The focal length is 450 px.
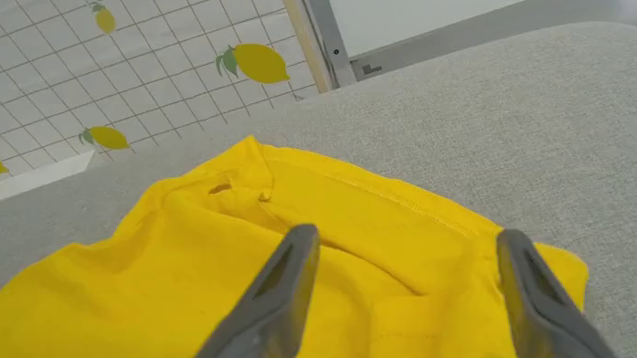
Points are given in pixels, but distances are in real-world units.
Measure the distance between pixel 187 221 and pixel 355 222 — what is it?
0.101 metres

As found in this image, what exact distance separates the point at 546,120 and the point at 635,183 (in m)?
0.072

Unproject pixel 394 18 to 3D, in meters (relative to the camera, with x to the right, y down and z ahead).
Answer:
(0.173, -0.361, 1.012)

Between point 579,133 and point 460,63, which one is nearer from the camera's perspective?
point 579,133

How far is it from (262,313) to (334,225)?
163mm

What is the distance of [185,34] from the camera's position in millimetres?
825

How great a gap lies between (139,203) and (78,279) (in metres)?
0.060

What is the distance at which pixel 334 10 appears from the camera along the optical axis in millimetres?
992

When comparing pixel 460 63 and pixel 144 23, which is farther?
pixel 144 23

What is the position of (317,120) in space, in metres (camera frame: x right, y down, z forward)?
(0.001, -0.045, 0.349)

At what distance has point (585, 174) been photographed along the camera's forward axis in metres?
0.230

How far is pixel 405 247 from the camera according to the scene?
218mm

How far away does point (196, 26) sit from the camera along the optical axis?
81.8 centimetres

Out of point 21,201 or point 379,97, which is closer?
point 379,97

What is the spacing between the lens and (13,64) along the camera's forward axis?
84.4 centimetres

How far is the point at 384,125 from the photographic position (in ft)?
1.034

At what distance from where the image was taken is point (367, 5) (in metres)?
0.991
